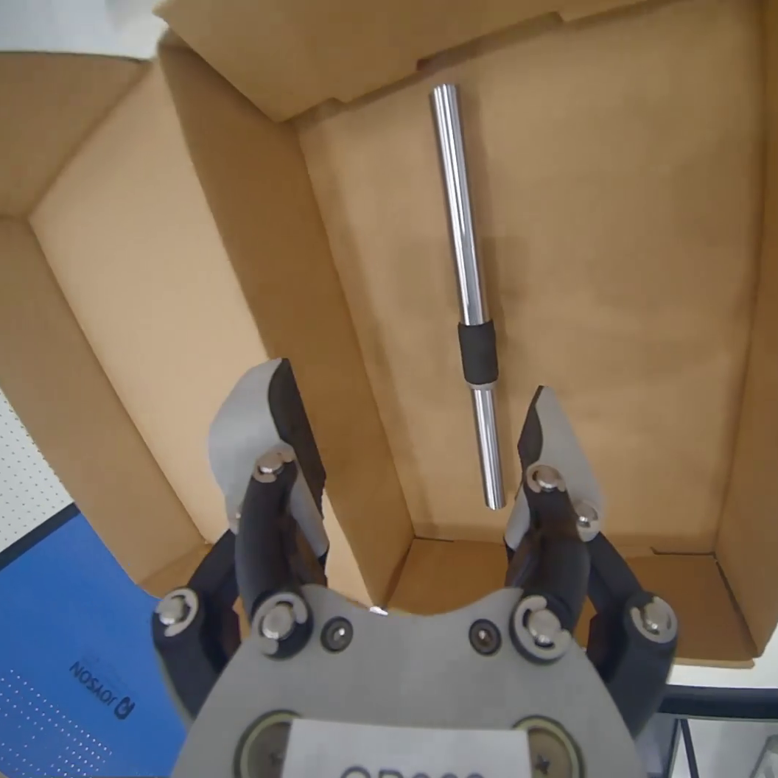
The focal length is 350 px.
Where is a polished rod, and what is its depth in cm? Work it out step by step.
Pixel: (469, 295)
Opposite edges: (447, 84), (497, 509)
Size in the image = sqrt((497 - 447)^2 + (509 - 84)^2) = 428 px
Physical size: about 21.7 cm
Distance = focal length * physical size / size in the image = 350 * 21.7 / 428 = 17.7 cm
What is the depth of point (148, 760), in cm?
87.1
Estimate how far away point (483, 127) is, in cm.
15.1
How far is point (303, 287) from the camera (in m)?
0.187
